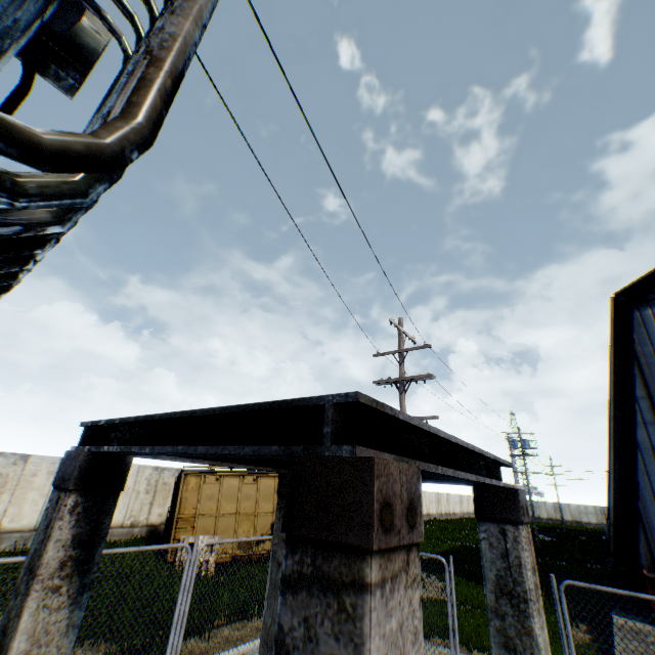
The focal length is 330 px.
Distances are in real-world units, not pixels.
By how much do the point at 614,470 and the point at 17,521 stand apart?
77.9ft

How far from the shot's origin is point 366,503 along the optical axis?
0.89 metres

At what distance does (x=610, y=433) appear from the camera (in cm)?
1220

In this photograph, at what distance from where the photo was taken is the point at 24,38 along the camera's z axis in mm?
2137

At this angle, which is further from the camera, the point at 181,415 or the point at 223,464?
the point at 223,464

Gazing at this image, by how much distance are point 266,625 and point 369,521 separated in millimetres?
3422

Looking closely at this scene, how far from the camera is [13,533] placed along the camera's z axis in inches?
535

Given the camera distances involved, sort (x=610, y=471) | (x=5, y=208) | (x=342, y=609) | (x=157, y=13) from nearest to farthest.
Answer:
(x=342, y=609) → (x=5, y=208) → (x=157, y=13) → (x=610, y=471)

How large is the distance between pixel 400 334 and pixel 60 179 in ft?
40.1

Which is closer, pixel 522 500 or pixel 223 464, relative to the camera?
pixel 522 500

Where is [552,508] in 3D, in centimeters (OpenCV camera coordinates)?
(4201, 3378, 6125)

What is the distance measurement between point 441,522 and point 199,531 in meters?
37.8

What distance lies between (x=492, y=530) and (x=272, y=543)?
2.26 m

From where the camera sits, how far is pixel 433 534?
90.8 ft

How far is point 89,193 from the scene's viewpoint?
0.97 metres

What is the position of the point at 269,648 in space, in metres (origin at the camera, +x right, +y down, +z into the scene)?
(-0.55, 3.03, 3.09)

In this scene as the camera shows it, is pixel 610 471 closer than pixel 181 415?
No

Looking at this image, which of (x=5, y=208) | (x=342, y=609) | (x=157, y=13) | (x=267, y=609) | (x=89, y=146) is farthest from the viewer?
(x=267, y=609)

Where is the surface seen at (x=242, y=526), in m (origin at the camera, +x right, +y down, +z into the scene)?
(-3.79, 8.82, 14.51)

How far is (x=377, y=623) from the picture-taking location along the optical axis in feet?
2.63

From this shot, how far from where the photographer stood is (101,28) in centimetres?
321

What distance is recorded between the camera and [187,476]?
14.4 metres

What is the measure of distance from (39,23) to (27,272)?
211 centimetres
